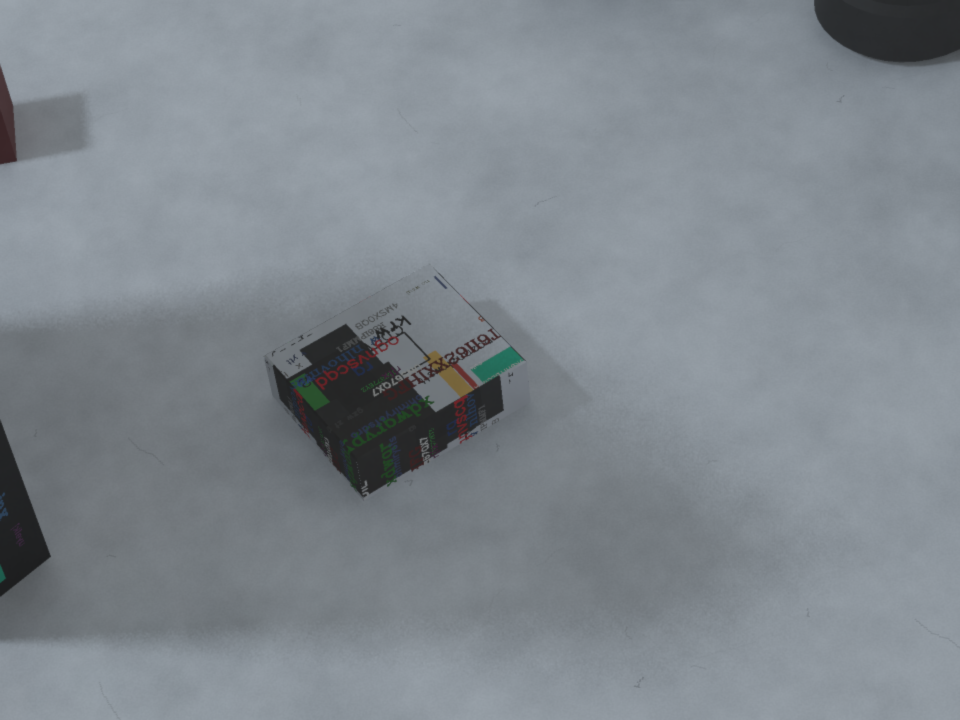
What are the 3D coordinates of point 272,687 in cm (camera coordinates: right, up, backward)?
(-8.0, -12.7, -88.3)

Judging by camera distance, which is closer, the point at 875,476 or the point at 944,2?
the point at 875,476

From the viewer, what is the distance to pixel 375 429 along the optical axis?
92.8 cm

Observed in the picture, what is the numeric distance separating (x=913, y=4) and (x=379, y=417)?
0.334 metres

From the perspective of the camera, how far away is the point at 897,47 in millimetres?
1076

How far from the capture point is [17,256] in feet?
3.436

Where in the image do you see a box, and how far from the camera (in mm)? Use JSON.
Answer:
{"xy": [397, 380], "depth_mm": 944}

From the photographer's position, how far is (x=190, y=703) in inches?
34.68

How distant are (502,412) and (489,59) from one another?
8.96 inches

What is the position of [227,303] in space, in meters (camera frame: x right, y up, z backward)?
(-0.113, 0.025, -1.018)

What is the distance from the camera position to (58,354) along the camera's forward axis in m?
1.005

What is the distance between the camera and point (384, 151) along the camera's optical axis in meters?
1.074

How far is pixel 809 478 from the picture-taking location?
3.049ft

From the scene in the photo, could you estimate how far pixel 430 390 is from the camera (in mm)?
939

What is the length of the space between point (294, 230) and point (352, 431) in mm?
150

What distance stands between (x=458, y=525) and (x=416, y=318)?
95 millimetres

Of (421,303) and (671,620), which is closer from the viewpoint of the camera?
(671,620)
